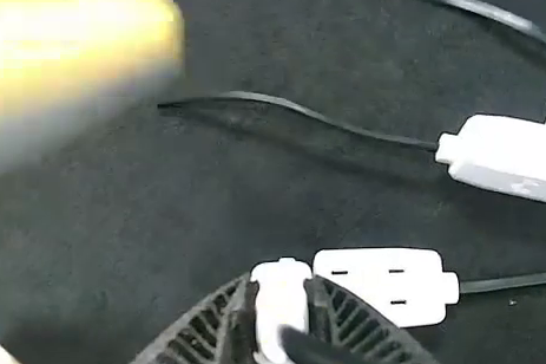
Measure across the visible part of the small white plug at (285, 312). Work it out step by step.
Actual size ≈ 1.2 cm
Edge pixels: (255, 312), (307, 312)
Apparent size = 307 - 255 = 52 px
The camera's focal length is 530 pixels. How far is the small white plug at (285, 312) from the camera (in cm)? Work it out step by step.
Depth = focal length * actual size / apparent size = 530 * 1.2 / 52 = 12.2 cm
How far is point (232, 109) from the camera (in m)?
0.242
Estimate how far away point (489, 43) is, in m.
0.240
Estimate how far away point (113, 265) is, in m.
0.230
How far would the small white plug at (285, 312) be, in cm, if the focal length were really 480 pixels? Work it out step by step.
Depth = focal length * actual size / apparent size = 480 * 1.2 / 52 = 11.1 cm
